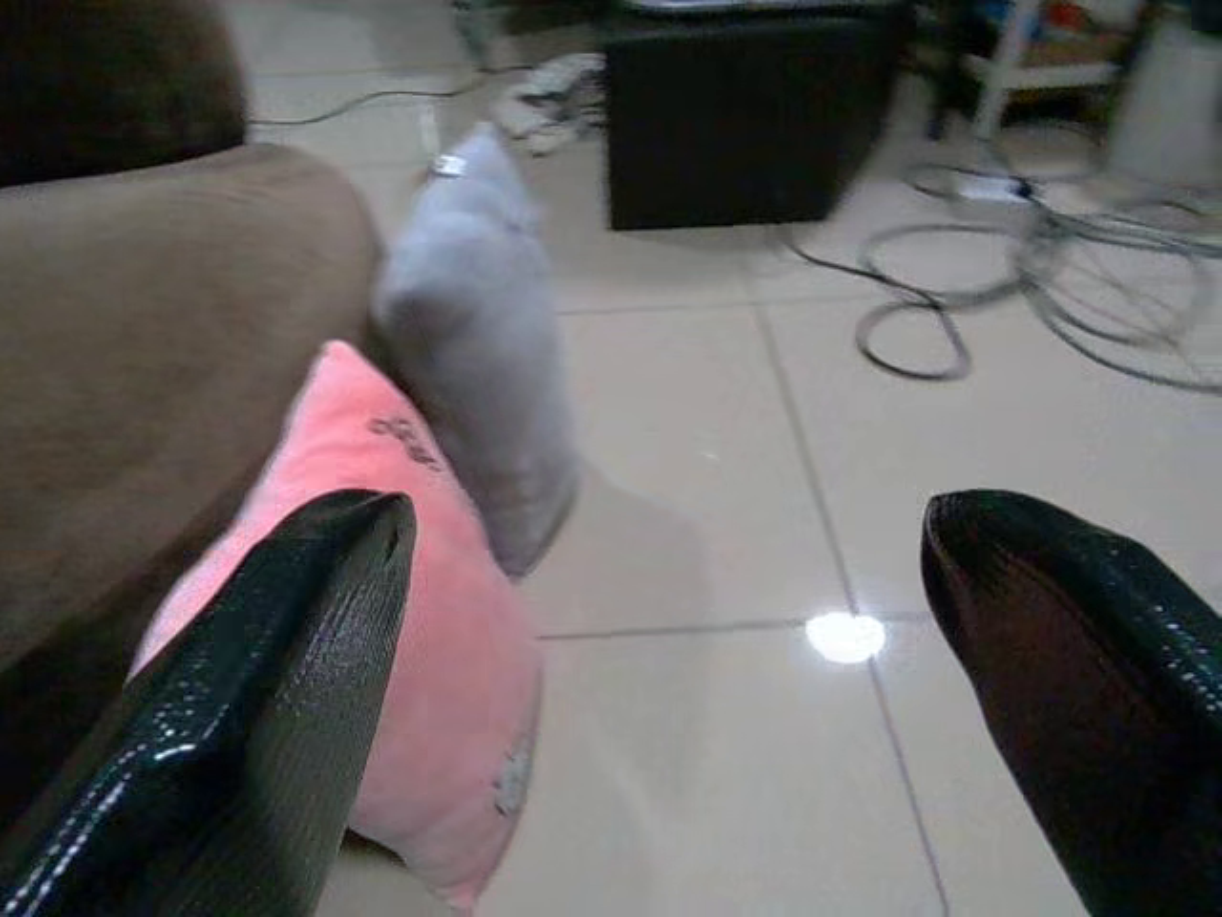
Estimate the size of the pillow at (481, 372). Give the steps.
Real span ≈ 39.5 cm
Edges: (433, 180), (530, 567)
Span in the image = sqrt((530 - 433)^2 + (567 - 180)^2) = 399 px
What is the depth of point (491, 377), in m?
0.644
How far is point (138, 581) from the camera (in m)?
0.445
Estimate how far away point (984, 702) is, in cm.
9.2
